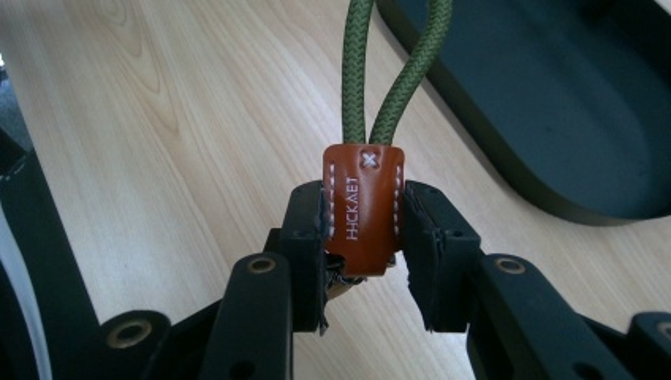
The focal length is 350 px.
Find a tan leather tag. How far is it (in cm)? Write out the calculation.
Position in the image: (361, 167)
Opposite edges: (363, 144), (363, 276)
Size in the image = 276 − 144 = 132 px
Real size ≈ 3.3 cm
Distance from the camera = focal length × real size ÷ size in the image = 350 × 3.3 ÷ 132 = 8.8 cm
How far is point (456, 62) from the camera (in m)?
0.265
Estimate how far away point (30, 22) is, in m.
0.289
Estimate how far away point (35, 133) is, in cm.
26.1
